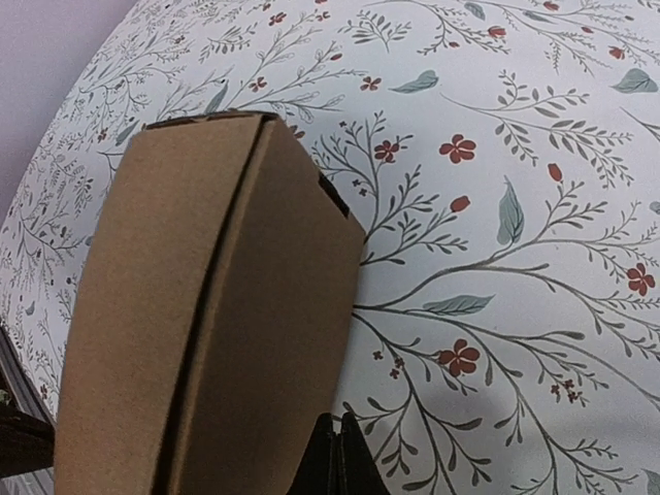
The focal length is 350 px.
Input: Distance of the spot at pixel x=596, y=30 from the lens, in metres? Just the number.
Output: 0.147
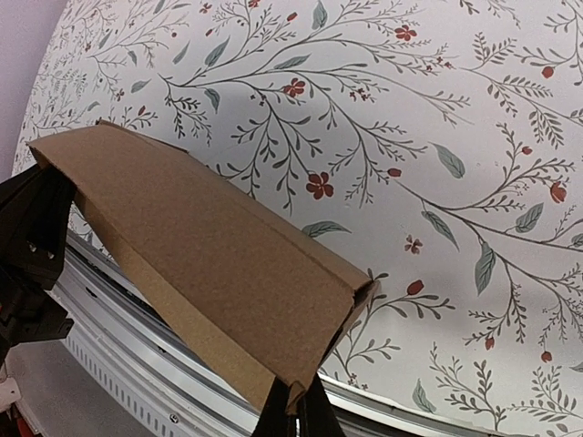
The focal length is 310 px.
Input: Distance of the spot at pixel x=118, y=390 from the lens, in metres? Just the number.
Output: 0.275
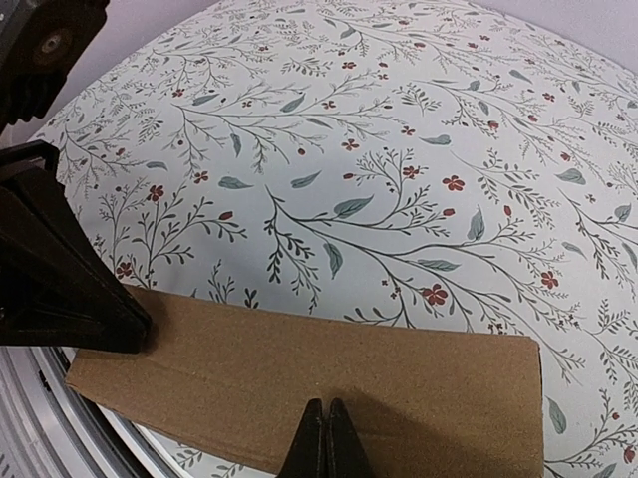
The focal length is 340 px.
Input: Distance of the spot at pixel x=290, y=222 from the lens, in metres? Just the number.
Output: 0.248
